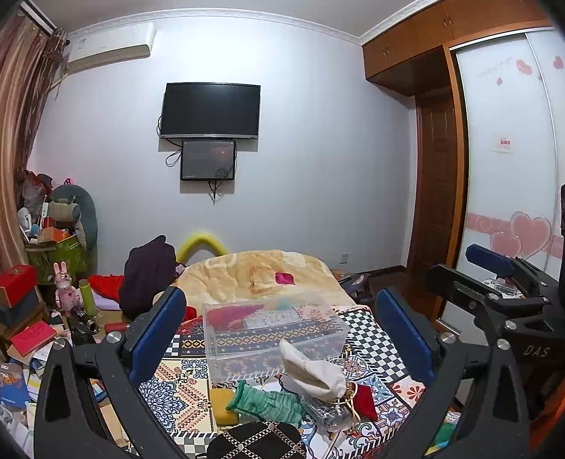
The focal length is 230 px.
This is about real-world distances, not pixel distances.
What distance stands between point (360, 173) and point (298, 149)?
64.2 centimetres

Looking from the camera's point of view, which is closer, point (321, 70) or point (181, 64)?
point (181, 64)

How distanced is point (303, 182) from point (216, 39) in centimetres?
147.2

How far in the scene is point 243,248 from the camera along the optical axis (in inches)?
71.51

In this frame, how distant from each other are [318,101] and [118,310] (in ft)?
6.791

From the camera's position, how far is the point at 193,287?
0.870 m

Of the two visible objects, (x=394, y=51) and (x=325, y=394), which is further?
(x=394, y=51)

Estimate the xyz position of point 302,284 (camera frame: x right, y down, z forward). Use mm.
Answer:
(85, 240, 979)

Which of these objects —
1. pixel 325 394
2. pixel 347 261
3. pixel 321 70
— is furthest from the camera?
pixel 347 261

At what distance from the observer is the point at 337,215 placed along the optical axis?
202.3 centimetres

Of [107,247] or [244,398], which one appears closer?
[244,398]

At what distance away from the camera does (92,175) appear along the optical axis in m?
1.301

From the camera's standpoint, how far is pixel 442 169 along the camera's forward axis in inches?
70.60

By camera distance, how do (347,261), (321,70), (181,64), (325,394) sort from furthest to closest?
(347,261) > (321,70) > (181,64) > (325,394)

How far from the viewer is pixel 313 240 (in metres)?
1.998

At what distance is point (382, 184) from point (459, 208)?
104.6 cm

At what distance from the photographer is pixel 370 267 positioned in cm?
229.9

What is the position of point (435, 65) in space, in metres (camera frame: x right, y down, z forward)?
(1.262, -1.330, 1.192)

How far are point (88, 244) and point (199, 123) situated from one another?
1.230 m

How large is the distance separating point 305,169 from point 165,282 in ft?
4.530

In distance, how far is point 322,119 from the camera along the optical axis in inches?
70.33

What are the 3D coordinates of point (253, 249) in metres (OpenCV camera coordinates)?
(-0.236, 0.161, 1.845)

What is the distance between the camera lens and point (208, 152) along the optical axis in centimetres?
150.5
